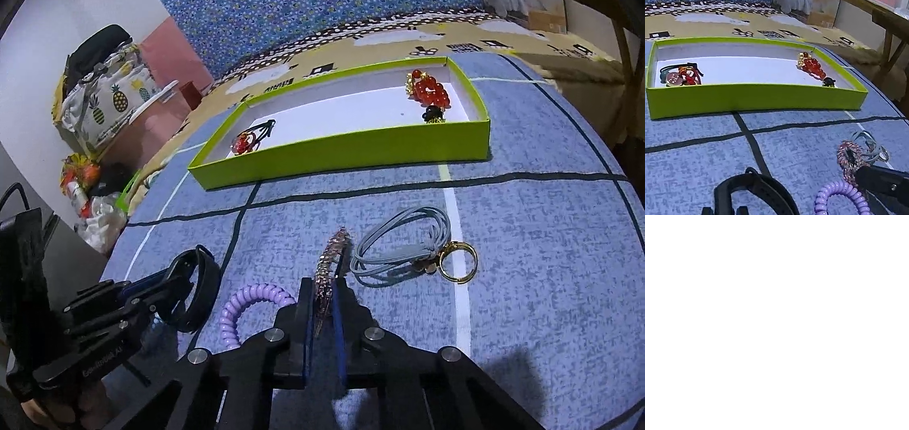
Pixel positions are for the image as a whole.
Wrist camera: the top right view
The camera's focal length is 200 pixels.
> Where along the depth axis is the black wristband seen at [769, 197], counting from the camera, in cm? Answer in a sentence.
Along the camera's viewing axis, the black wristband seen at [769, 197] is 12.7 centimetres out.
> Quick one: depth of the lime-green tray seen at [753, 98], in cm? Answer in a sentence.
Looking through the camera, the lime-green tray seen at [753, 98] is about 19.8 centimetres away.
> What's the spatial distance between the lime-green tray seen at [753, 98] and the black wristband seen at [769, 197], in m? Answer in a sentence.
The distance separating the lime-green tray seen at [753, 98] and the black wristband seen at [769, 197] is roughly 0.101 metres.
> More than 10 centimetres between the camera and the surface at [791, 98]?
yes
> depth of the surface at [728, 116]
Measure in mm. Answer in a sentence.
The z-distance from the camera to the surface at [728, 116] is 191 millimetres.
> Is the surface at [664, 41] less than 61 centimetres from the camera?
yes
